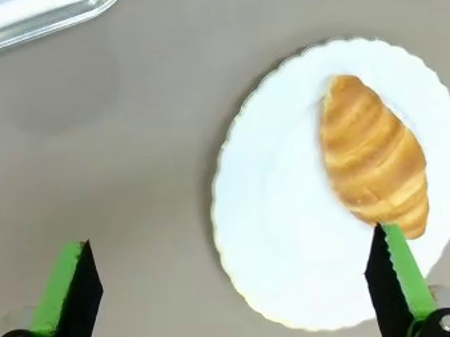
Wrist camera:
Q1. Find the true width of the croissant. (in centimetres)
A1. Approx. 7.0 cm.

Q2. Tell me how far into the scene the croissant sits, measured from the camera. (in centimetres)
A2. Approx. 30.7 cm.

